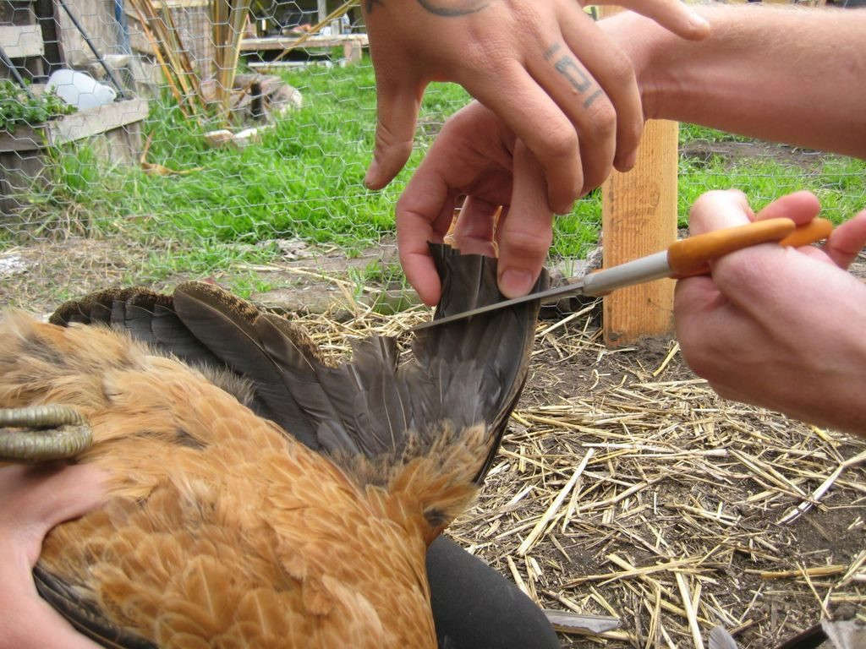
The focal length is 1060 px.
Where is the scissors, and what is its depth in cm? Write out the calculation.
Pixel: (669, 262)
Edges: (412, 328), (828, 220)
Size in pixels = √((828 - 412)² + (328 - 220)²) = 430 px
Real size ≈ 22.7 cm
Distance = focal length × real size / size in pixels = 1060 × 22.7 / 430 = 56.0 cm
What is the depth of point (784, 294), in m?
0.527
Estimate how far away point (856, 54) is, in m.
0.681
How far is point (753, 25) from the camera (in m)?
0.707
